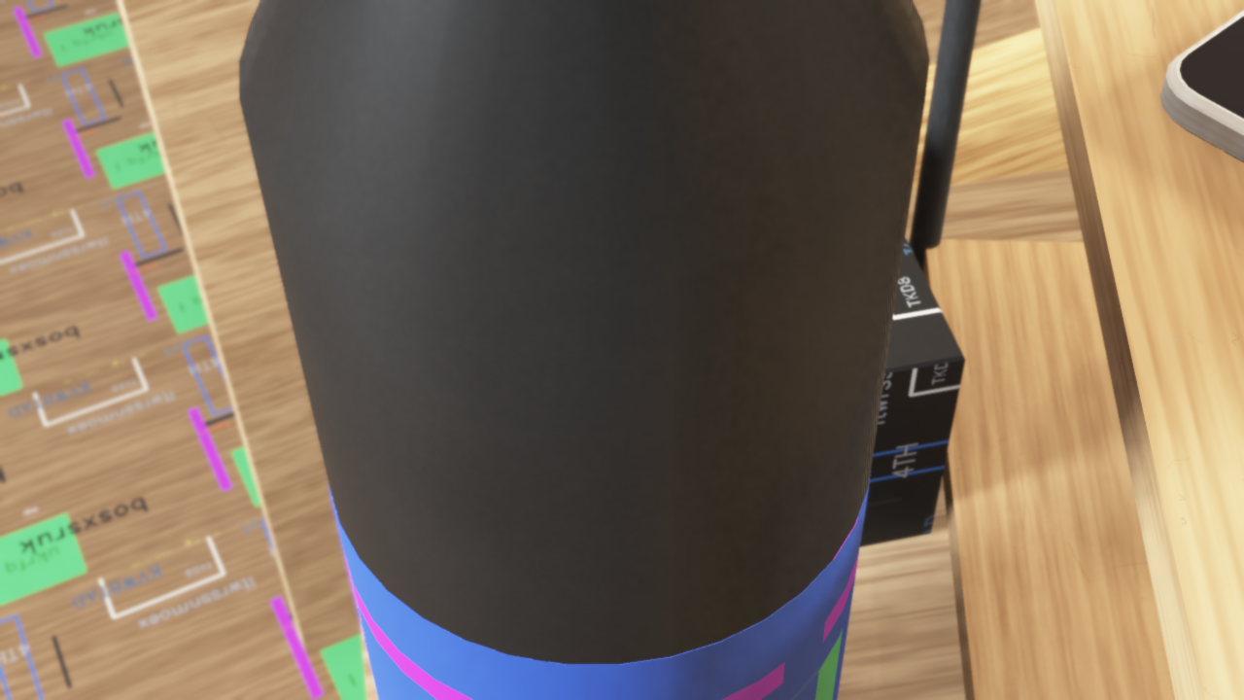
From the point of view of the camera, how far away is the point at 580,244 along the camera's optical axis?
0.182m

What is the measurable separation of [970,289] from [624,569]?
292 mm

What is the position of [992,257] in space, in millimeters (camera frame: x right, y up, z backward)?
(112, 28, -502)

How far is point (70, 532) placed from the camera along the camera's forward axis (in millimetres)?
1231

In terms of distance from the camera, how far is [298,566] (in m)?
1.088

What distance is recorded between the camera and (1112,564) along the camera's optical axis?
0.425 m

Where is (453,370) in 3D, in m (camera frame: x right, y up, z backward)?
(-0.020, -0.002, -0.199)

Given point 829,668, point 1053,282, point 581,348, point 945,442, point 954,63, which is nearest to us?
point 581,348

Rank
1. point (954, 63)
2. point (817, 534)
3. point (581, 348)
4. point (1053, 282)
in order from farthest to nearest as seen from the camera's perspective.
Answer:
1. point (1053, 282)
2. point (954, 63)
3. point (817, 534)
4. point (581, 348)

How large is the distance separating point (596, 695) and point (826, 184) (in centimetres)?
9.4

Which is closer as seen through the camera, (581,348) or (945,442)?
(581,348)

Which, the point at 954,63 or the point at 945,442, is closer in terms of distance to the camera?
the point at 945,442

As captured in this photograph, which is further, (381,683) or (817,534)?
(381,683)

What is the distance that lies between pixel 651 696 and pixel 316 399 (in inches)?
2.63

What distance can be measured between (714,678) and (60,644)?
1014 millimetres

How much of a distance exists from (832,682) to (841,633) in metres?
0.014

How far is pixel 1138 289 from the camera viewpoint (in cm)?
27.2

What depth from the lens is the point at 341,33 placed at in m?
0.186

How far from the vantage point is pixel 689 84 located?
0.179m

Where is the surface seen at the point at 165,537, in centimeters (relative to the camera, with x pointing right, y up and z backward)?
(-33.6, -13.8, -122.7)

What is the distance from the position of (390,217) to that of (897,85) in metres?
0.062

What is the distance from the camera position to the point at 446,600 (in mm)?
238

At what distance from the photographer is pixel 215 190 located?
85.4 cm
